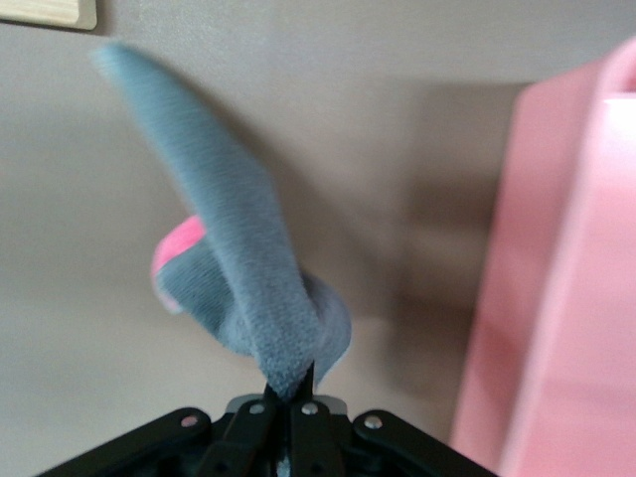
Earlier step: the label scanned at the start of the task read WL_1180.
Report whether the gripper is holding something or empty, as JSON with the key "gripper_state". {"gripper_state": "holding something"}
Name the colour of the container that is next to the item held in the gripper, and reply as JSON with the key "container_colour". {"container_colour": "pink"}
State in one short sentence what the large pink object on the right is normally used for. It is normally used for holding or storing things.
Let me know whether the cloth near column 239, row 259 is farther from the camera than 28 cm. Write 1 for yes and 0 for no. 0
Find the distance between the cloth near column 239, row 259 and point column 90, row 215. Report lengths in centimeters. About 17.0 cm
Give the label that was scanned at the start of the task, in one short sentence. The label scanned at the start was WL_1180.
